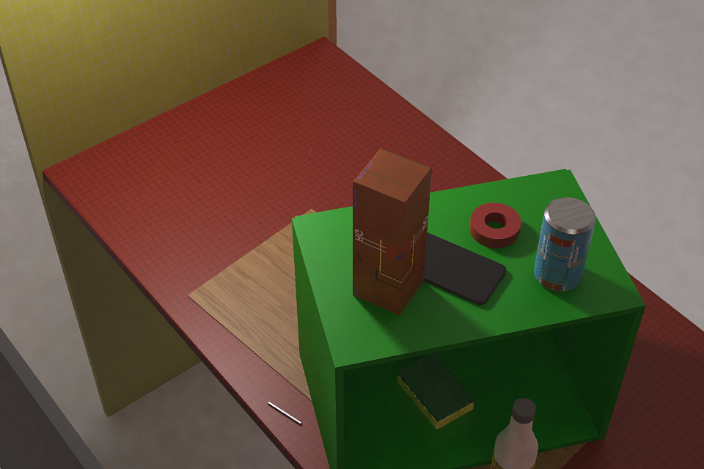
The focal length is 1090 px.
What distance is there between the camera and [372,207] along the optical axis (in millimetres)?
1332

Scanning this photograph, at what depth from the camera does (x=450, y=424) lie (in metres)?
1.706

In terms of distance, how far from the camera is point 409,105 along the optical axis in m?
2.251

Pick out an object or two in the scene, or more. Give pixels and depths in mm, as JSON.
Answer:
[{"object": "phone", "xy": [461, 270], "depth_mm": 1496}, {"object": "can", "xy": [564, 244], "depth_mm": 1408}]

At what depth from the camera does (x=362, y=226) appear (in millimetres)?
1368

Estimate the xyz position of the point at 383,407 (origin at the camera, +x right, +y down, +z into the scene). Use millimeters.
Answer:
(49, 273, 1729)

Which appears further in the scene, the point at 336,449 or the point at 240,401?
the point at 240,401

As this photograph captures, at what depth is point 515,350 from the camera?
5.921ft

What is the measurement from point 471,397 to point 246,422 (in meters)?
1.126

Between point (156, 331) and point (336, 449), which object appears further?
point (156, 331)

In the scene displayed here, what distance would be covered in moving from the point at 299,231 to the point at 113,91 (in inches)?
28.80

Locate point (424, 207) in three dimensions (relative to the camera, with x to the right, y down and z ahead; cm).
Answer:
(9.0, -3.4, 136.9)

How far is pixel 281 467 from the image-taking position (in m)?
2.631

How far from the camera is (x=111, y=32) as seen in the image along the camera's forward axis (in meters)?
2.028

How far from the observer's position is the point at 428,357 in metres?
1.759

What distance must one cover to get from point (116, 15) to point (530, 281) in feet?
3.190

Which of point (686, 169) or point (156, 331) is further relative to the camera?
point (686, 169)

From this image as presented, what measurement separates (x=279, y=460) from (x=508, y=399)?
103.8cm
